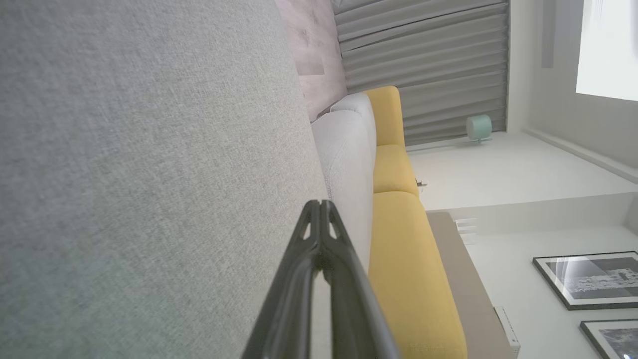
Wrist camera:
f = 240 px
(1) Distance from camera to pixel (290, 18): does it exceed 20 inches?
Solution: Yes
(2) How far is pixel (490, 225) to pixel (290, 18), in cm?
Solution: About 203.9 centimetres.
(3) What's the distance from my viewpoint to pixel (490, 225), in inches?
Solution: Roughly 73.0 inches.
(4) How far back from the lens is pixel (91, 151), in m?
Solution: Somewhere near 0.096 metres.
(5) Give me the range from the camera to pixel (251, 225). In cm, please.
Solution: It's roughly 18.8 centimetres from the lens.
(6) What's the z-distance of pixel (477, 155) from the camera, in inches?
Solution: It's roughly 107.4 inches from the lens.
